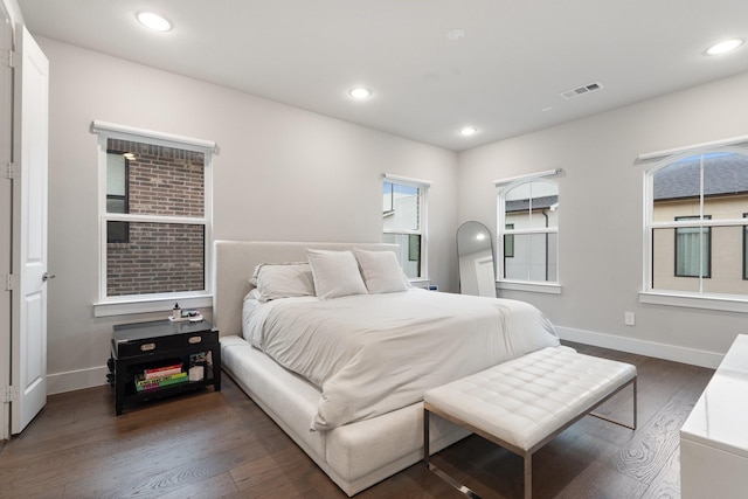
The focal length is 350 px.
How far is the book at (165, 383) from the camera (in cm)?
251.4
